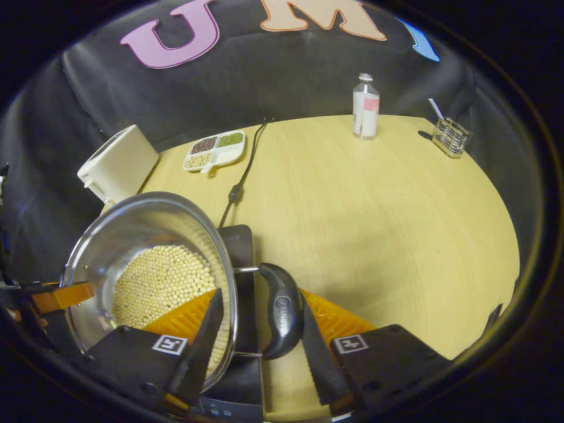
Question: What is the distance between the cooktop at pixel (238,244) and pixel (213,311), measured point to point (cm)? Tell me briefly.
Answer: ~12.6 cm

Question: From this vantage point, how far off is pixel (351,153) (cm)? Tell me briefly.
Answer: 39.7 cm, roughly.

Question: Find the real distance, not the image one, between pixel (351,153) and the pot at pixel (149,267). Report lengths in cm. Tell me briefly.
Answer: Estimated: 45.7 cm.

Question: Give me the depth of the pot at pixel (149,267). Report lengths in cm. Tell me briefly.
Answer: Approximately 20.0 cm.

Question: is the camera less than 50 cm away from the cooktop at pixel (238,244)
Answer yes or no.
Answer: yes

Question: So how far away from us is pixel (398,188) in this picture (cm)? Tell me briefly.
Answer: That's 31.5 cm.

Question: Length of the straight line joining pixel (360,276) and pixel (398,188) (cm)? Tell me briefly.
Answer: Looks like 20.7 cm.

